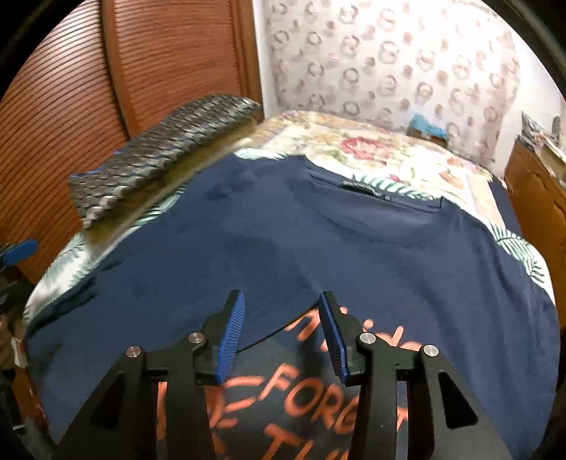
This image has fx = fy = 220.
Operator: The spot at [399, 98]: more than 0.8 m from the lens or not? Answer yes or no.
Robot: Yes
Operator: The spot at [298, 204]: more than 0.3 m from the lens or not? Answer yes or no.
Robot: No
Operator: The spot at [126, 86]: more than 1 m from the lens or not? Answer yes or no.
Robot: No
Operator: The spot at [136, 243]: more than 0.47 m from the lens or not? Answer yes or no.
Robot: No
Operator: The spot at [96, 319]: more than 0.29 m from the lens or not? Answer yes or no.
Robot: No
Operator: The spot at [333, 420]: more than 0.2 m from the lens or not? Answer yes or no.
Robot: No
